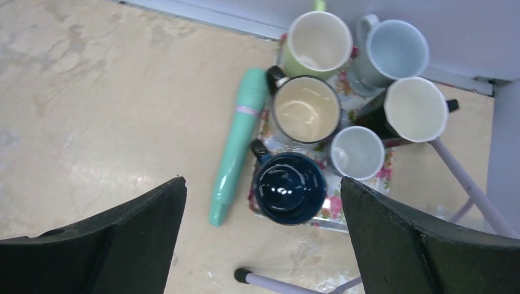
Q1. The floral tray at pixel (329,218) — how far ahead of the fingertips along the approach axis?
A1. Something like 12.1 centimetres.

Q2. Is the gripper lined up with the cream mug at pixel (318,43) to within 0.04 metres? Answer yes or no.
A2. no

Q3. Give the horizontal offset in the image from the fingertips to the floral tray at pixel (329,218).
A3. It comes to 10.1 centimetres right.

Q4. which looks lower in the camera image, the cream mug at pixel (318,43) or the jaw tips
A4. In the camera image, the jaw tips appear lower than the cream mug at pixel (318,43).

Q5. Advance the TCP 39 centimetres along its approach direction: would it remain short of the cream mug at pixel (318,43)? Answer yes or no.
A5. no

